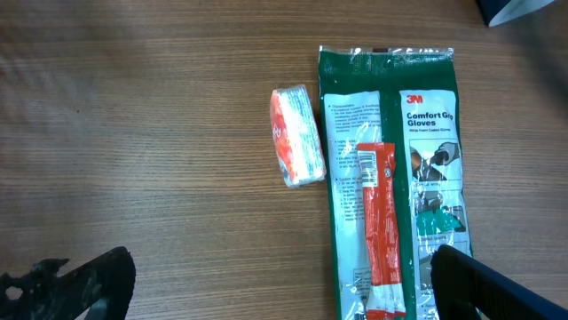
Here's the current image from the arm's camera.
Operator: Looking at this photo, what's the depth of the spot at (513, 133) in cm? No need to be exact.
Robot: The spot at (513, 133) sits about 29 cm away.
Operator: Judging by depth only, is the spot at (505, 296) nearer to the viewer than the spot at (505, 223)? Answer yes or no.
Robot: Yes
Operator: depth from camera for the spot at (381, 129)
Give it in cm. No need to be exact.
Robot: It's about 26 cm away.
